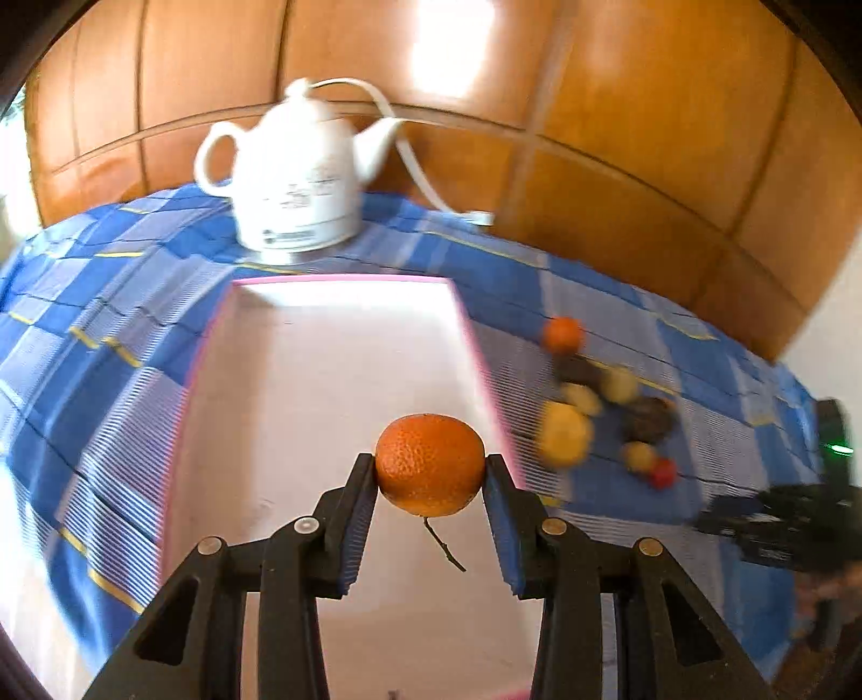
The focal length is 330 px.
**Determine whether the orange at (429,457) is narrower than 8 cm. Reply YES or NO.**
YES

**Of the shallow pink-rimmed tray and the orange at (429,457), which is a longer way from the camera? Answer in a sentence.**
It would be the shallow pink-rimmed tray.

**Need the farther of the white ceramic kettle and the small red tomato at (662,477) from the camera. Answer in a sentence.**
The white ceramic kettle is farther.

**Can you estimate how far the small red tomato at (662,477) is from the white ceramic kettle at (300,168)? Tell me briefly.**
Estimated: 41.5 cm.

